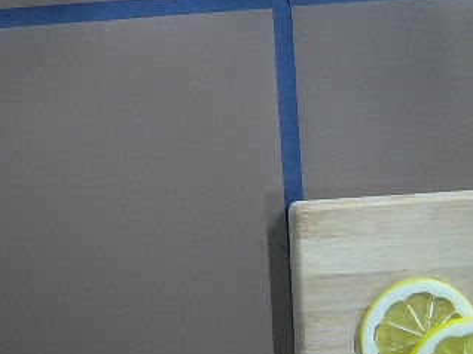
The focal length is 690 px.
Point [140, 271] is 0 inches above the table.
